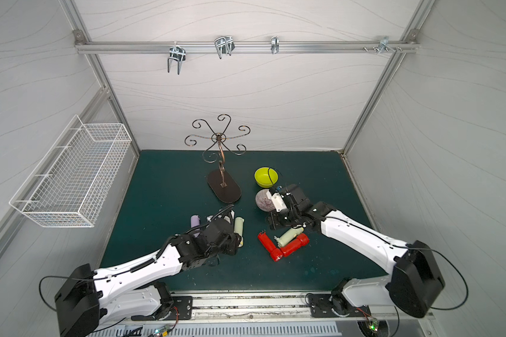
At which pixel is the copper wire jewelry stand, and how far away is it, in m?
(218, 136), 0.842 m
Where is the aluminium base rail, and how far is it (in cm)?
(318, 305), 74.9 cm
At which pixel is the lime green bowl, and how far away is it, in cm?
(263, 176), 109.7 cm
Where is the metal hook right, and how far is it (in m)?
(383, 44), 0.779 m
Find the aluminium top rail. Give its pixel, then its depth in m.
(80, 47), 0.784 m
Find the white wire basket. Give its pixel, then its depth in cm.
(69, 186), 69.7 cm
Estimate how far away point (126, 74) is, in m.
0.93
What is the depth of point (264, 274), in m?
0.82
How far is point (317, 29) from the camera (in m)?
0.79
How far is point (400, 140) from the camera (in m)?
0.87
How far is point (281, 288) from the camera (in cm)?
79.9
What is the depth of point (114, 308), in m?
0.49
